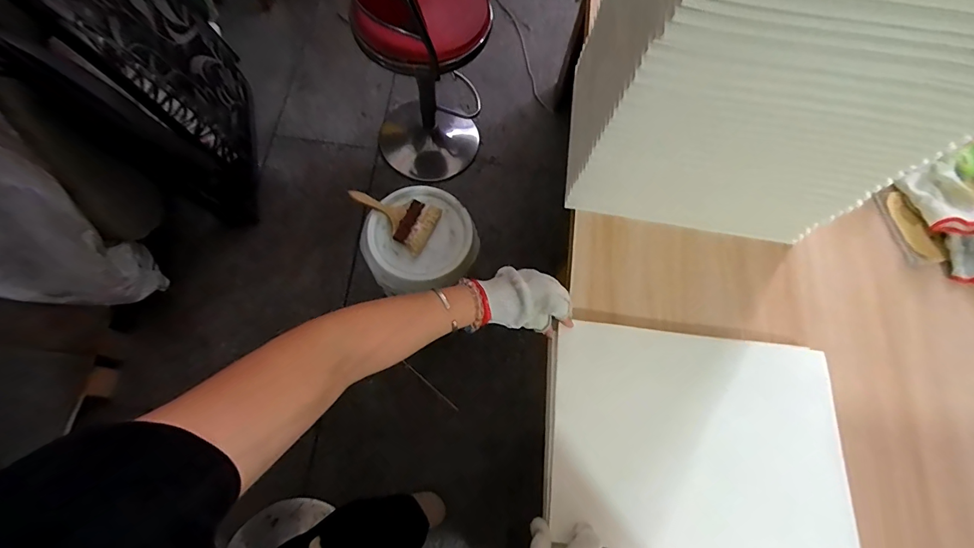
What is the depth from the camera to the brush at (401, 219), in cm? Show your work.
Edge pixels: (347, 191), (420, 253)
True span across the line of sight ≈ 22.4 cm
Span in pixels = sqrt((420 - 347)^2 + (253 - 191)^2) = 96 px
Focal length ≈ 430 px
Distance = focal length * true span / span in pixels = 430 * 22.4 / 96 = 100.3 cm
